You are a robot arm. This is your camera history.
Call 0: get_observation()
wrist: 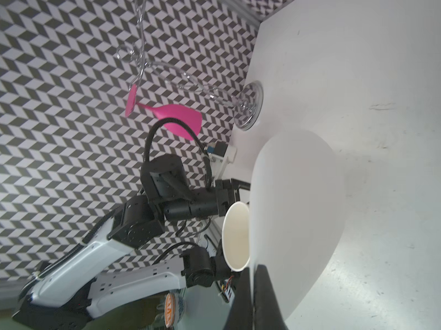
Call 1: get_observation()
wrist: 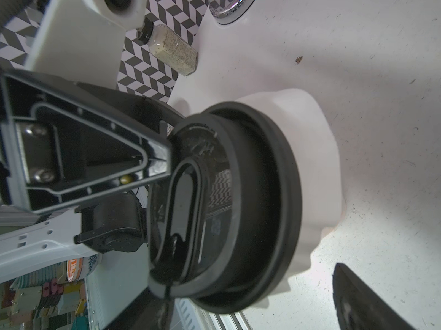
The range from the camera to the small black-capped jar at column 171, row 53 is 15 in.
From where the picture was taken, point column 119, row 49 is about 6 in away.
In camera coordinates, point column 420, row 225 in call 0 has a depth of 8 in.
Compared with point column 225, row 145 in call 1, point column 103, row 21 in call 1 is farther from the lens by 2 in.
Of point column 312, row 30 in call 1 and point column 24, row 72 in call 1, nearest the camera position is point column 24, row 72 in call 1.
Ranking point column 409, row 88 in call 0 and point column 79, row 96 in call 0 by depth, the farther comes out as point column 79, row 96 in call 0.
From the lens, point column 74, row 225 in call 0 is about 25 in away.
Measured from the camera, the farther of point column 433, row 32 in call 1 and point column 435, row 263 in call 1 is point column 433, row 32 in call 1.
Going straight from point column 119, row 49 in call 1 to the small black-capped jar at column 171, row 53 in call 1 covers 11 in.
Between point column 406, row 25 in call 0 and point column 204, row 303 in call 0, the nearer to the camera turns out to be point column 406, row 25 in call 0.
